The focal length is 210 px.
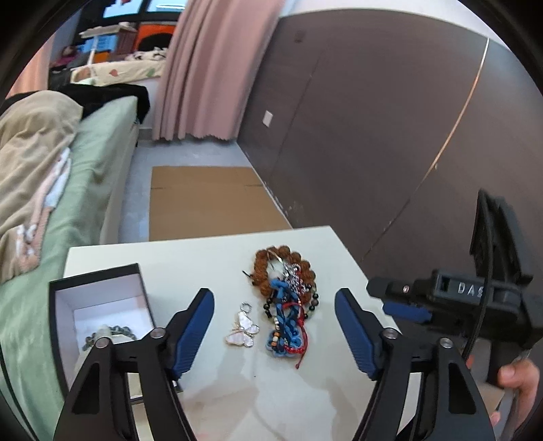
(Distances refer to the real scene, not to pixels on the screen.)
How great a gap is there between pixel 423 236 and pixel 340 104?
595 millimetres

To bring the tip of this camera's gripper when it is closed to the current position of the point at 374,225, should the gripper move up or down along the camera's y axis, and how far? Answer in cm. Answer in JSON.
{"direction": "up", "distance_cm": 7.1}

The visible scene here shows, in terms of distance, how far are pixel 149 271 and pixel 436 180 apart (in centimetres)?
67.8

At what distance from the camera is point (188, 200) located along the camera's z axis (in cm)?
97.0

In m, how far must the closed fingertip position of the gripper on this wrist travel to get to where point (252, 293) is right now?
0.121

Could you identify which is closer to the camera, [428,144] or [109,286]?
[109,286]

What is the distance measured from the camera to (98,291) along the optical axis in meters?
0.145

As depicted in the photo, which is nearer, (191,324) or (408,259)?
(191,324)

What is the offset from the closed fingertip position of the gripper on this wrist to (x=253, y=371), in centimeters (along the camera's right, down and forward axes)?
(-2.0, 10.1, 4.7)

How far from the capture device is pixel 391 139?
1.805ft

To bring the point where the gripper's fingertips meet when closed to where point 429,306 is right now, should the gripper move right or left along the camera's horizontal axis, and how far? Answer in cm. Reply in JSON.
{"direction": "right", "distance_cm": 11.0}

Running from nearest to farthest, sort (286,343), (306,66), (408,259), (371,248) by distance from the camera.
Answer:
(286,343), (408,259), (371,248), (306,66)

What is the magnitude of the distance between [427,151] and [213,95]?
136.7cm

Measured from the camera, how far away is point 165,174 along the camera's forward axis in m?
1.058

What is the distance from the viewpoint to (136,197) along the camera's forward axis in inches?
34.17

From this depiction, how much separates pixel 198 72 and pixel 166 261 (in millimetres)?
1397

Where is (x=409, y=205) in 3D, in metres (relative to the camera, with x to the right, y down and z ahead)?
(0.414, -0.092, 0.532)

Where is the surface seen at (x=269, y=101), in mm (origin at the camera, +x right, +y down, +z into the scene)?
(-21, -856, 1138)

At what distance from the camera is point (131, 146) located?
83.7 centimetres

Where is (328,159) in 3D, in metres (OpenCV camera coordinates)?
(0.229, -0.314, 0.804)

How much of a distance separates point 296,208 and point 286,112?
545 mm

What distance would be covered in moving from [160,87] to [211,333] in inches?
57.29

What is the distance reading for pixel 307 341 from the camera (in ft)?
0.719

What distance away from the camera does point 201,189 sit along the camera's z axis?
3.478ft

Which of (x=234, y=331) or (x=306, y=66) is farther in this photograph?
(x=306, y=66)

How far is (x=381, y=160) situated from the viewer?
59.6 cm

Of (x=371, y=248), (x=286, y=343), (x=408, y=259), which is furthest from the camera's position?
(x=371, y=248)
